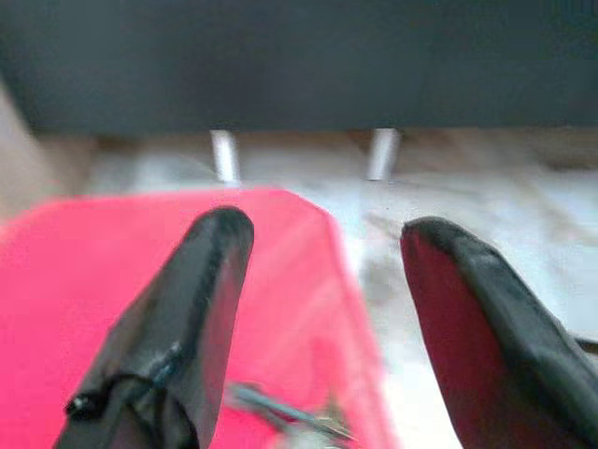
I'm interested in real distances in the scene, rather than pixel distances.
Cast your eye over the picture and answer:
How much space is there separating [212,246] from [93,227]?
0.838 ft

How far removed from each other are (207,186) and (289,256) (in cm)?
72.3

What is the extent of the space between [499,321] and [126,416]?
0.192 ft

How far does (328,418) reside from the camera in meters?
0.195

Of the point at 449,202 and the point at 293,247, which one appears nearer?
the point at 293,247

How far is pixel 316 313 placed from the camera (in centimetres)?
24.1

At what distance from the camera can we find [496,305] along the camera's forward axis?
62 millimetres

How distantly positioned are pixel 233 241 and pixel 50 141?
901 mm

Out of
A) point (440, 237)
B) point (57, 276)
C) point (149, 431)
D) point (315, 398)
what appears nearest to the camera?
point (149, 431)

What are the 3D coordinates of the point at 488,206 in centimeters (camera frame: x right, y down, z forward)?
(48.4, -2.7, 94.2)

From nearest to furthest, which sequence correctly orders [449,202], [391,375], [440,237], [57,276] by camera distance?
[440,237] < [57,276] < [391,375] < [449,202]

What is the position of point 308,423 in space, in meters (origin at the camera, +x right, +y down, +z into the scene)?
(0.006, 0.107, 0.193)

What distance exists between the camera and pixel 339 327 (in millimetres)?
234

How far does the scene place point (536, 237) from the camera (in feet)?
2.887

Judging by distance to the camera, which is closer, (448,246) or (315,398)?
(448,246)

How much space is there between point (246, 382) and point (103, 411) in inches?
6.56

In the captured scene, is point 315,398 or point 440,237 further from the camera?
point 315,398

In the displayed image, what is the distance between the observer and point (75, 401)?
0.178 feet

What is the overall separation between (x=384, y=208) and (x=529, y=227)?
35.0 centimetres

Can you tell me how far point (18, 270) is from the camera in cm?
25.8

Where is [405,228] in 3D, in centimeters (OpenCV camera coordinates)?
(2.9, 0.3, 10.0)

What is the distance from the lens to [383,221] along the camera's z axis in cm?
89.6

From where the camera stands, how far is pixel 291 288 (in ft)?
0.832
